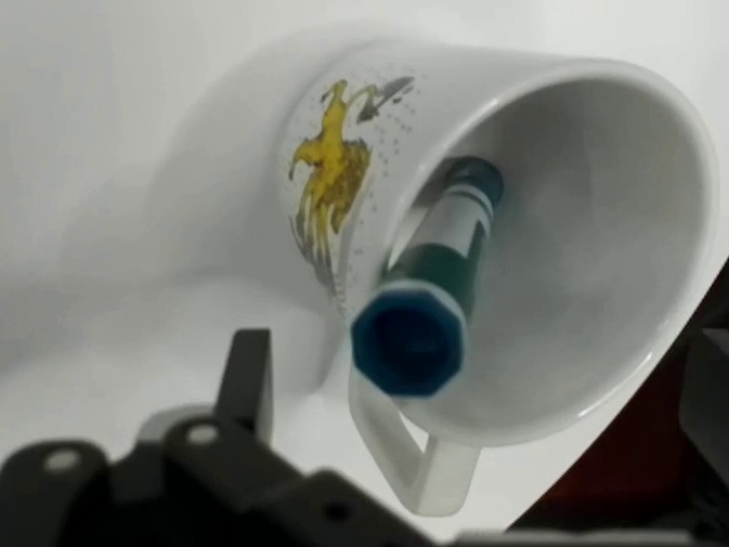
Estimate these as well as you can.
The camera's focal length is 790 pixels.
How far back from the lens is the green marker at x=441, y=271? 0.156 metres
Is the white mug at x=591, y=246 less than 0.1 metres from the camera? no
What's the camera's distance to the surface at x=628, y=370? 0.212 metres
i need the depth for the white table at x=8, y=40 0.195 metres
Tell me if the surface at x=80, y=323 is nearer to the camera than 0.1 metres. no
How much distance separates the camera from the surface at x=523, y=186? 0.259 metres
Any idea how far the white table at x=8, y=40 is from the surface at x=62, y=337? 0.086 metres
